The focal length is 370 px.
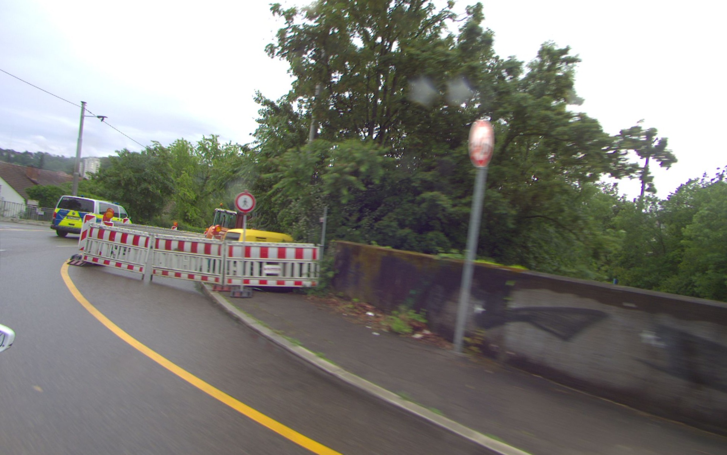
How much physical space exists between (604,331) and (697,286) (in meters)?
41.7

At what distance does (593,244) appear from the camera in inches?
351

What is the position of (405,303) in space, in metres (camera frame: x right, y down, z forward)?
(0.69, 1.09, 6.43)

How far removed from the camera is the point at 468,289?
17.1 ft

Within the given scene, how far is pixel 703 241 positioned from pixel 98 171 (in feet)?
187

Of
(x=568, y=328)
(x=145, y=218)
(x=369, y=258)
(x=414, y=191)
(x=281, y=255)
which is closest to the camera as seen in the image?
(x=568, y=328)

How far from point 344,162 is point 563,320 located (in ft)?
17.7

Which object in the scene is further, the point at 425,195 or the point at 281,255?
the point at 425,195

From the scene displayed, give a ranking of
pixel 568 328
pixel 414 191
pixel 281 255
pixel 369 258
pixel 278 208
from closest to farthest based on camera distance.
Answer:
pixel 568 328
pixel 369 258
pixel 281 255
pixel 414 191
pixel 278 208

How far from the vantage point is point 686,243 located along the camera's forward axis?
36144 millimetres

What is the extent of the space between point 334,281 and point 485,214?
18.4 feet

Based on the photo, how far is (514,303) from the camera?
486 centimetres

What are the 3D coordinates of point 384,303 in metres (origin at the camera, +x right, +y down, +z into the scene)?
(0.36, 1.17, 6.89)

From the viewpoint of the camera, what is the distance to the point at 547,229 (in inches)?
438

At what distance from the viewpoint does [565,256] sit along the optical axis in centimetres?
1472

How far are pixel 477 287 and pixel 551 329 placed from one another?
1.10 m

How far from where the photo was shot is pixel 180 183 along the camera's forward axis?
4599cm

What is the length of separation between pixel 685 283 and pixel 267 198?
1817 inches

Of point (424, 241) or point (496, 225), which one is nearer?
point (424, 241)

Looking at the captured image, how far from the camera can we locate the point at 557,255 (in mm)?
14931

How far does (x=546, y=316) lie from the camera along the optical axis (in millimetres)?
4543

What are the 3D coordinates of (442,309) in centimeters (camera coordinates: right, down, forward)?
(119, 106, 575)

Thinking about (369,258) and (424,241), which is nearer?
(369,258)
